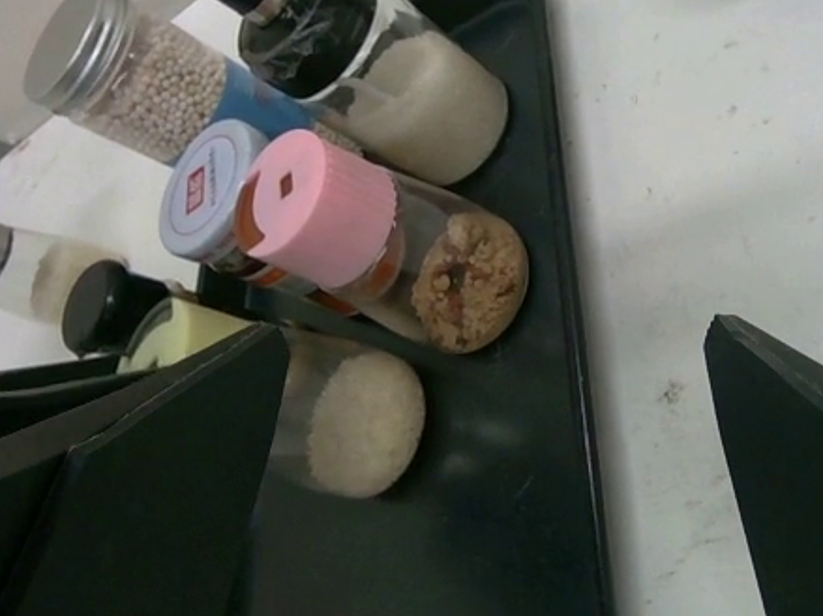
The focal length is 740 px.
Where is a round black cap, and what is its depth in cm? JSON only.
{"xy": [109, 304], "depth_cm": 29.3}
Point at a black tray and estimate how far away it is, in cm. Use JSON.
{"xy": [467, 575], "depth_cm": 27.5}
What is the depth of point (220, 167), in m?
0.297
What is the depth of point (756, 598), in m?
0.217
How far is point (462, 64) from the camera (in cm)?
32.1
